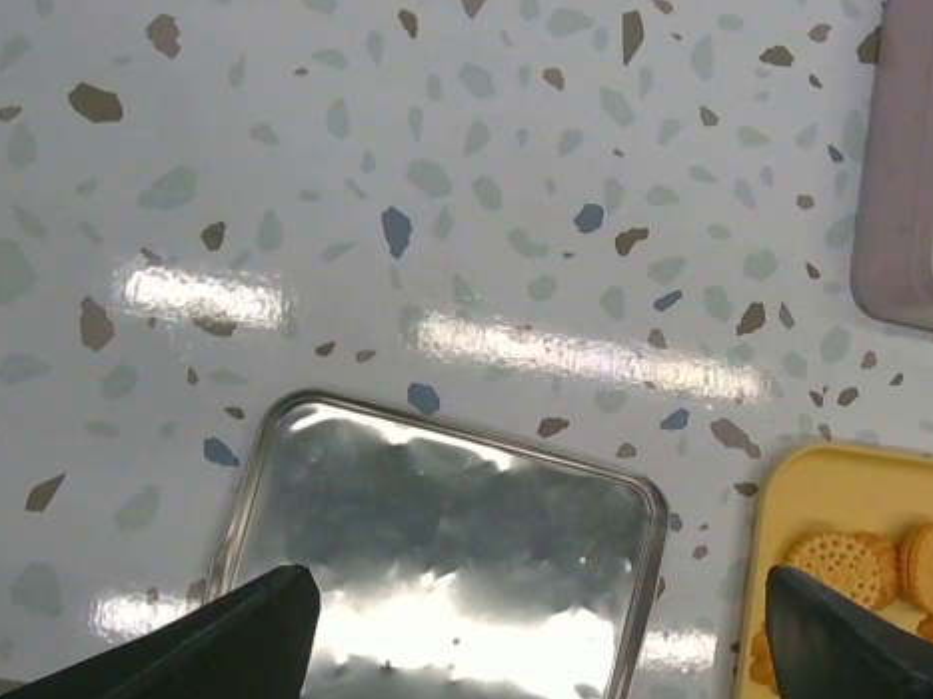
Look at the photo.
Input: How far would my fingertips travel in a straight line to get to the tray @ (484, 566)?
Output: 8.2 inches.
